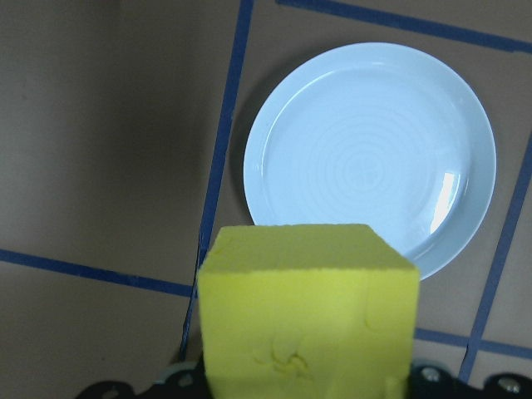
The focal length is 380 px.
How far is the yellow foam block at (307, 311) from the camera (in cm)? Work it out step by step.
Real span ≈ 5.9 cm
Edge pixels: (199, 311), (415, 311)
Span in pixels = 415 - 199 = 216 px
Depth = focal length * real span / span in pixels = 380 * 5.9 / 216 = 10.4 cm
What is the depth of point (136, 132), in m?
0.303
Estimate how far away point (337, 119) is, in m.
0.297
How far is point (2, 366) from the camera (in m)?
0.336
